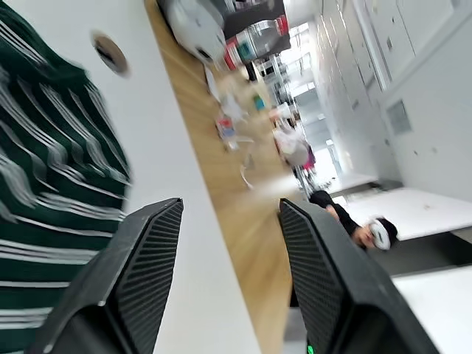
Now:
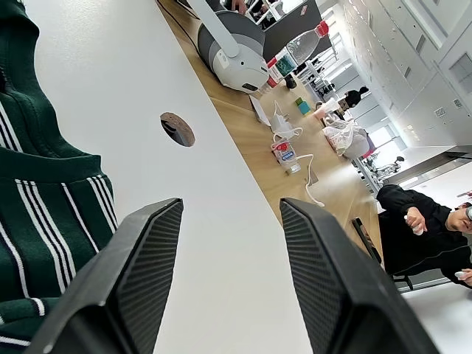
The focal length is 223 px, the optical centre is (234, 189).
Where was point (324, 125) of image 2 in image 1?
[275, 128]
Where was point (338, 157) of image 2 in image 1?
[281, 160]
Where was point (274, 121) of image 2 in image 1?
[224, 98]
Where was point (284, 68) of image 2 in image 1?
[244, 54]
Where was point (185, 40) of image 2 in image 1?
out of view
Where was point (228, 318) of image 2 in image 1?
hidden
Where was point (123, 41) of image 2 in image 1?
out of view
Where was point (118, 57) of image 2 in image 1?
out of view
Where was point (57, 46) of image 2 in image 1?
out of view
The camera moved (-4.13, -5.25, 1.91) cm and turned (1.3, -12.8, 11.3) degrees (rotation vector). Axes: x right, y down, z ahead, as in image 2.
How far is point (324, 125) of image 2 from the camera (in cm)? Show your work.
Match in image 1: (275, 128)
Lens distortion: small
Corrected for the turn = (275, 128) rotated by (-1.3, 12.8, -11.3) degrees = (315, 117)
Disparity in x = 315 - 324 = -9 px, too small to triangulate
Depth by eye ~ 129.5 cm
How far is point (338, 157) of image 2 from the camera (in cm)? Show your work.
Match in image 1: (281, 160)
Lens distortion: small
Corrected for the turn = (281, 160) rotated by (-1.3, 12.8, -11.3) degrees = (329, 149)
Disparity in x = 329 - 338 = -9 px, too small to triangulate
Depth by eye ~ 117.8 cm
